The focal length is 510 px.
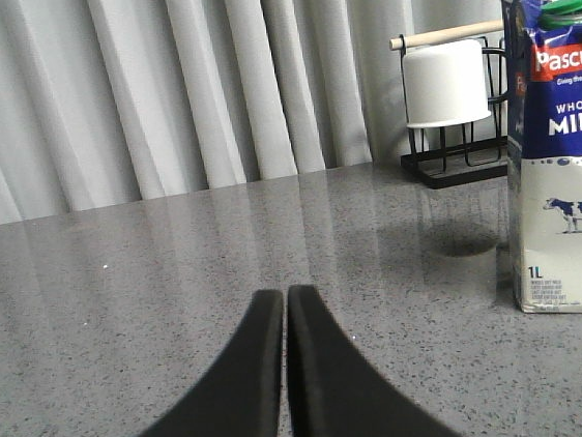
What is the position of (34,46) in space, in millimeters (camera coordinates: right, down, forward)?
(-358, -241, 708)

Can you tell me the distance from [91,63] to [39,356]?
0.487 m

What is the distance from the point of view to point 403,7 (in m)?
0.705

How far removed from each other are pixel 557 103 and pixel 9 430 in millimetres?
383

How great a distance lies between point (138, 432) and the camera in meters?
0.304

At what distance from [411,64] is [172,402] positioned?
1.428 ft

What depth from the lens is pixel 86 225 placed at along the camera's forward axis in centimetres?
71.6

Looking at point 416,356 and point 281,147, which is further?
point 281,147

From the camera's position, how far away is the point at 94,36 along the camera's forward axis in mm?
730

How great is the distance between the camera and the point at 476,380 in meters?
0.294

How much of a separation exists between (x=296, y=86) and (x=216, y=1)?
0.555 ft

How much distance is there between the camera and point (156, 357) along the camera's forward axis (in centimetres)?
37.2

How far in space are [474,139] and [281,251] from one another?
0.366 m

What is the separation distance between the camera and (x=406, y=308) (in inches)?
14.71

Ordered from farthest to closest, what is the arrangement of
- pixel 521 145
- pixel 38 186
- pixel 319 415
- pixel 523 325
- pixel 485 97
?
pixel 38 186 → pixel 485 97 → pixel 523 325 → pixel 521 145 → pixel 319 415

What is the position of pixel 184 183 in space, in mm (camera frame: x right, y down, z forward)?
(-168, -55, 806)

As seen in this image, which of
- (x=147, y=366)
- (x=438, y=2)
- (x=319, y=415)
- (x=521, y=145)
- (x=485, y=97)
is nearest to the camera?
(x=319, y=415)

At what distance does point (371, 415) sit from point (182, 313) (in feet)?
1.232

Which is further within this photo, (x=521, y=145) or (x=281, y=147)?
(x=281, y=147)

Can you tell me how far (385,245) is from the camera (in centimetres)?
48.2

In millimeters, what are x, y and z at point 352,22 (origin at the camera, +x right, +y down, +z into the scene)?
(90, -287, 730)

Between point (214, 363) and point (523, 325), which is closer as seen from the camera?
point (214, 363)

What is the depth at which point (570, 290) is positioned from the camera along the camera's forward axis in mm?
325
